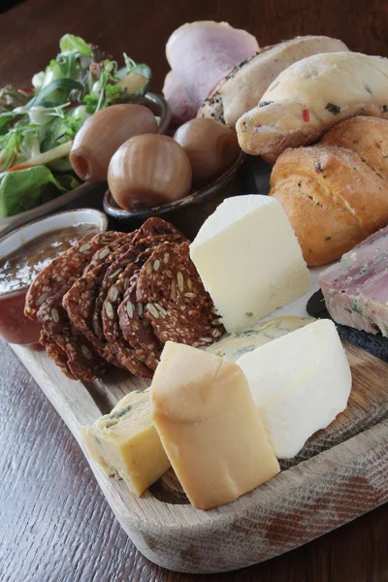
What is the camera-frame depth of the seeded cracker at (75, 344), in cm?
45.0
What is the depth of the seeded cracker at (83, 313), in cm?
44.3
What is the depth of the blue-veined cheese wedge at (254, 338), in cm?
42.7
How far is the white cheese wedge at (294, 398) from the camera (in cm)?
36.8
